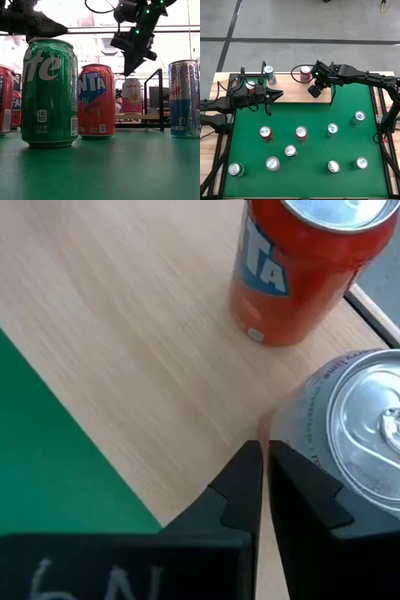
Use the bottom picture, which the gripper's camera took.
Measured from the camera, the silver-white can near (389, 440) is 130 millimetres away.
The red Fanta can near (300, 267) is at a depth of 145 millimetres.
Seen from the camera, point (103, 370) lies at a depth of 243 millimetres.
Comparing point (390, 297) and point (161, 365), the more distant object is point (390, 297).
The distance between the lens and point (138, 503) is 269 millimetres.
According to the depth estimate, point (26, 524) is 268 millimetres from the camera.
